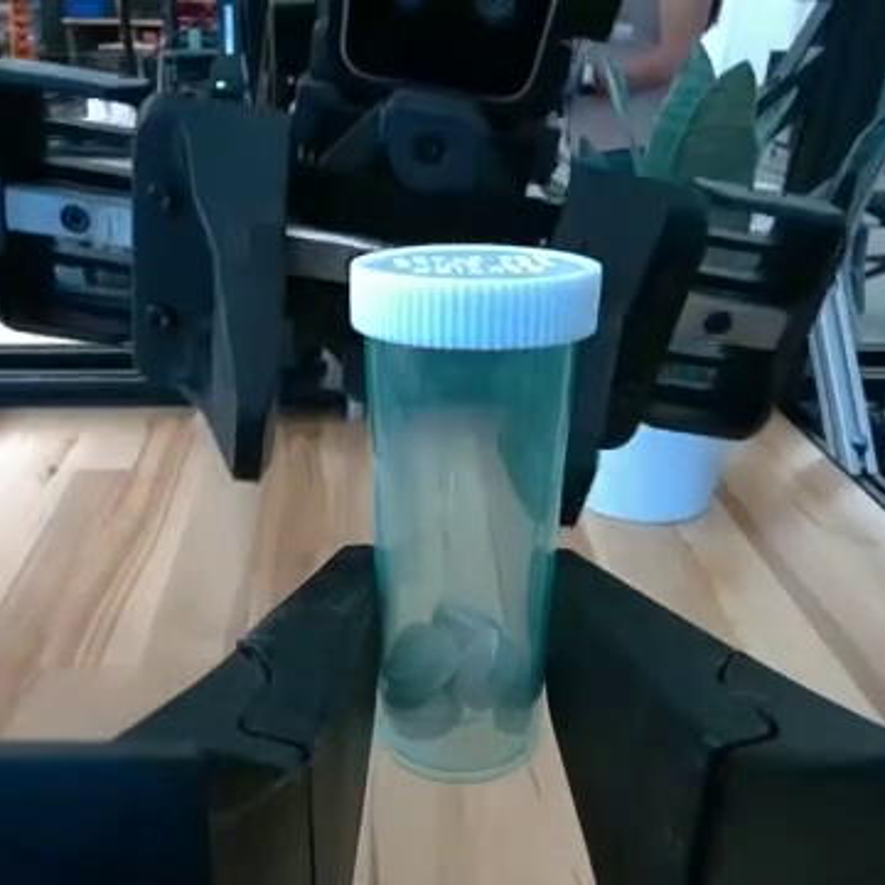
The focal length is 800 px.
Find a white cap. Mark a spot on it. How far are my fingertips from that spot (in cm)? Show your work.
Where the fingertips would meet: pixel (473, 588), depth ≈ 11.0 cm
White cap: pixel (438, 296), depth ≈ 7.8 cm
Ahead = object depth − fingertip depth = 7.8 − 11.0 = -3.2 cm
Right of the fingertips ≈ -0.6 cm
Down from the fingertips ≈ -3.4 cm
Distance = √(ahead² + right² + down²) = √((-3.2)² + (-0.6)² + (-3.4)²) = 4.7 cm
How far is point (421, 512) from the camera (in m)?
0.089
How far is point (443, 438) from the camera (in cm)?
8.5
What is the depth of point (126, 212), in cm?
17.9
